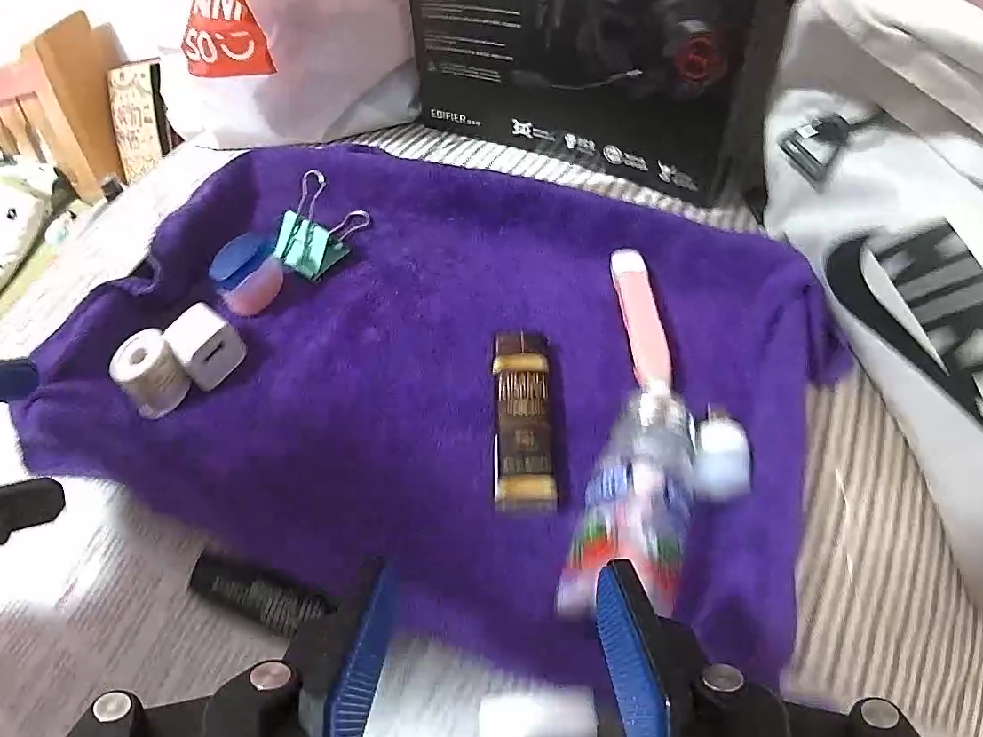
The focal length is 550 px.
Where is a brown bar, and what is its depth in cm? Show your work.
Location: (526, 434)
Opposite edges: (493, 423), (556, 422)
Apparent size = sqrt((556 - 493)**2 + (423 - 422)**2) = 63 px
Physical size ~ 2.4 cm
Depth = focal length * physical size / apparent size = 550 * 2.4 / 63 = 21.0 cm
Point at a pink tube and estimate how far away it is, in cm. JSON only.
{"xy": [641, 319], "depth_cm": 23.5}
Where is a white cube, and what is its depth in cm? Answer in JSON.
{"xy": [206, 345], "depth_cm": 22.1}
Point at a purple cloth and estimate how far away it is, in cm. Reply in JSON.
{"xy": [415, 328], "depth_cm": 25.0}
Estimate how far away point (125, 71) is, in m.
0.517
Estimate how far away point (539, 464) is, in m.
0.202
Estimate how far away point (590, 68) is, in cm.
26.1
